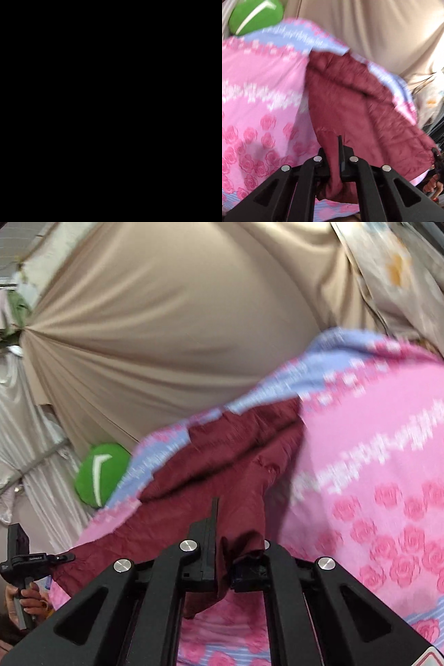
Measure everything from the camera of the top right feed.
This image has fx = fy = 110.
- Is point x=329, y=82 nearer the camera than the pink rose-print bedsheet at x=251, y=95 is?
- no
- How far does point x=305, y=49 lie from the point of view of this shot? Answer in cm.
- about 46.6 centimeters
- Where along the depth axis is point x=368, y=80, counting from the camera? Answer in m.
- about 0.423 meters
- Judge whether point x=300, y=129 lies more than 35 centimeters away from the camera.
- no
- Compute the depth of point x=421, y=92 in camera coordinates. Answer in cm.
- about 68.7 centimeters
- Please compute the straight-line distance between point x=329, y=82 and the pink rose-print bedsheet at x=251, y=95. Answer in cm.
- about 23.3 centimeters
